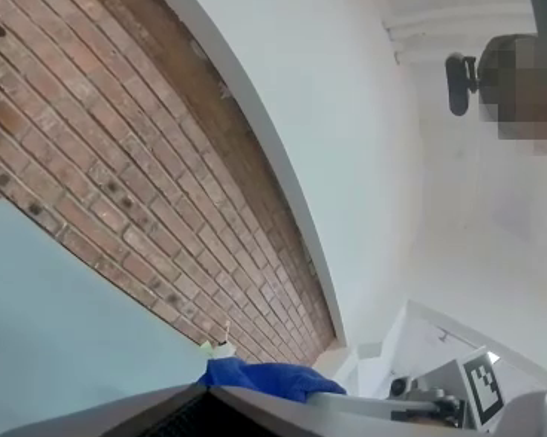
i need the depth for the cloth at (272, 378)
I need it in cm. 13.9
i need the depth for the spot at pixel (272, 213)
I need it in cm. 96.6
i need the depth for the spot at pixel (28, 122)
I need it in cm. 33.6
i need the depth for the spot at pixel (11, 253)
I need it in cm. 19.6
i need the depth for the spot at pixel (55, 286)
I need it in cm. 25.2
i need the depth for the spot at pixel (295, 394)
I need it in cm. 12.6
